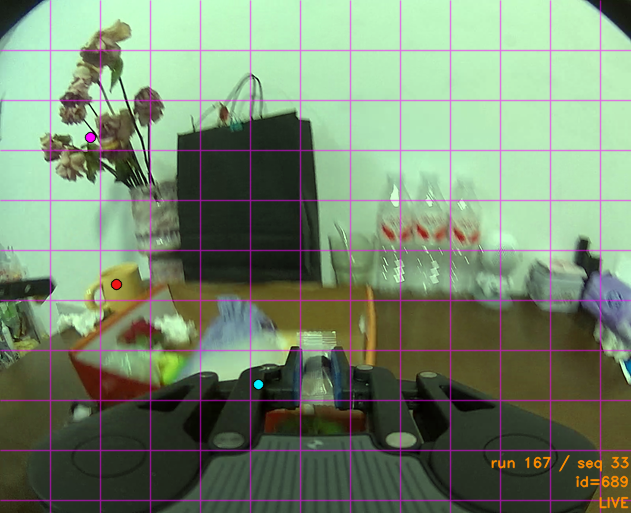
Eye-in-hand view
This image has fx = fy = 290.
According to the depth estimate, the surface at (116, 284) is 0.491 m from the camera.
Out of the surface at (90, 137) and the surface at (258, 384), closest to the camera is the surface at (258, 384).
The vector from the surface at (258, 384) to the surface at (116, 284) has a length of 0.559 m.
